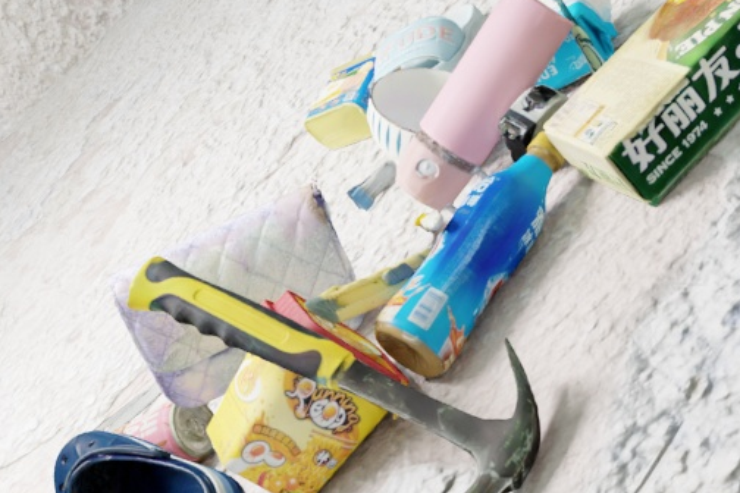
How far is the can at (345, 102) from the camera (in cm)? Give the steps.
Endpoints: (341, 65), (341, 148)
Real span ≈ 9.3 cm
Span in the image = 148 − 65 = 83 px
Focal length ≈ 1350 px
Distance from the camera = focal length × real span / span in the image = 1350 × 9.3 / 83 = 151.3 cm
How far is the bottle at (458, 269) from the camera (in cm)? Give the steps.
Endpoints: (554, 147), (399, 364)
Real span ≈ 20.6 cm
Span in the image = √((554 − 399)² + (364 − 147)²) = 267 px
Distance from the camera = focal length × real span / span in the image = 1350 × 20.6 / 267 = 104.2 cm
